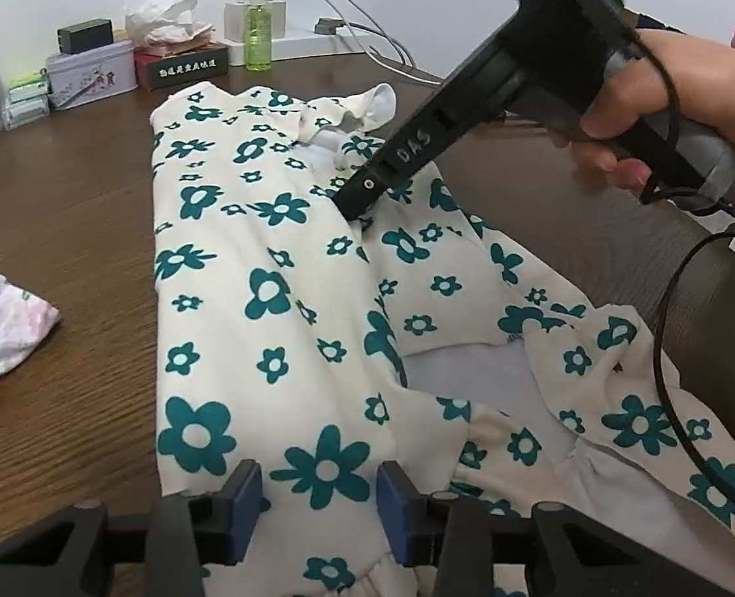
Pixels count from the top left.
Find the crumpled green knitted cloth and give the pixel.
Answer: Crumpled green knitted cloth not found.
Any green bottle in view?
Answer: Yep.
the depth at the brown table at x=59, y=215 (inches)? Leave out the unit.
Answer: 11.1
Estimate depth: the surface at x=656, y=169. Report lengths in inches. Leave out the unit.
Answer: 7.4
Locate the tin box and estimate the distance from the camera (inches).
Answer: x=92, y=78, 17.8in
